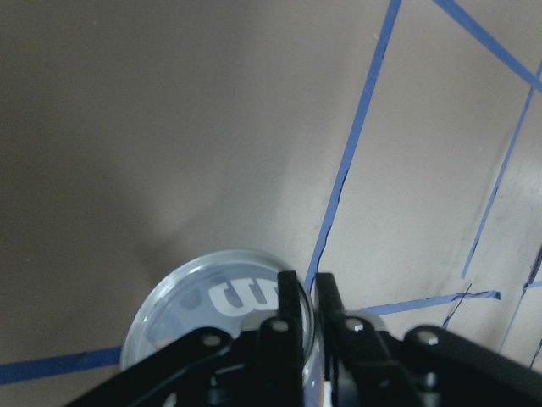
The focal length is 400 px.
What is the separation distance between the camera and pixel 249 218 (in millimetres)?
225

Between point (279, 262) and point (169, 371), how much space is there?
0.324 ft

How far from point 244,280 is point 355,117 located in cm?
12.7

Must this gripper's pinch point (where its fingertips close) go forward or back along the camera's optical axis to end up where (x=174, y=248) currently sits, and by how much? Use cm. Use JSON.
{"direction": "forward", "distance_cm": 4.3}

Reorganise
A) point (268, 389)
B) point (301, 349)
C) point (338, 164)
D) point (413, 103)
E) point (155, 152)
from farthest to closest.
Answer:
point (413, 103), point (338, 164), point (155, 152), point (301, 349), point (268, 389)

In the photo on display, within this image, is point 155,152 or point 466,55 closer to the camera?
point 155,152

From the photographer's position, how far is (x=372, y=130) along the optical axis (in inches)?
10.40

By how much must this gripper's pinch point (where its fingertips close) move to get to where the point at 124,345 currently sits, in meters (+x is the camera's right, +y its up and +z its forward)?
(-0.079, -0.025, 0.016)

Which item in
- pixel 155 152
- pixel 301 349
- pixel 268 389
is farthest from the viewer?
pixel 155 152

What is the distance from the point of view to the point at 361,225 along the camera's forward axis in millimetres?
291

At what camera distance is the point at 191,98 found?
18.2 centimetres

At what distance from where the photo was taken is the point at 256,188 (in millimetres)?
221

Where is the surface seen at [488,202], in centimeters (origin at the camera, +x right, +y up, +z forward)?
(21.9, 0.0, 41.3)

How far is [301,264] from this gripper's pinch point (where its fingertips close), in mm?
105

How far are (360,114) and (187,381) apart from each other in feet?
0.65

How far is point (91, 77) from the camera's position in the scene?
154mm

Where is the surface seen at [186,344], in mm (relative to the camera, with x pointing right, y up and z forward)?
(-24, -38, 104)

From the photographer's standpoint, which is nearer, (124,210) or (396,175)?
(124,210)

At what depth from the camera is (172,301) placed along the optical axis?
0.18 metres

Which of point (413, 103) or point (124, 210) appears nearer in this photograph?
point (124, 210)

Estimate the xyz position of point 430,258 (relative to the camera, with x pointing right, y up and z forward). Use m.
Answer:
(0.144, -0.053, 0.374)

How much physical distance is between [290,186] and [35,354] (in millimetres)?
152

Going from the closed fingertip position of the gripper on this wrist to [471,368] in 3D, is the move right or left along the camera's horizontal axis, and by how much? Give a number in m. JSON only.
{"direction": "right", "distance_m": 0.034}

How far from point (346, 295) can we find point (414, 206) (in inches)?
3.66

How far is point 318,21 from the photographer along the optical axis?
0.21 metres

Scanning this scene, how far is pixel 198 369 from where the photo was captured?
0.10 metres

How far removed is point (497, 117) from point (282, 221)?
0.826 feet
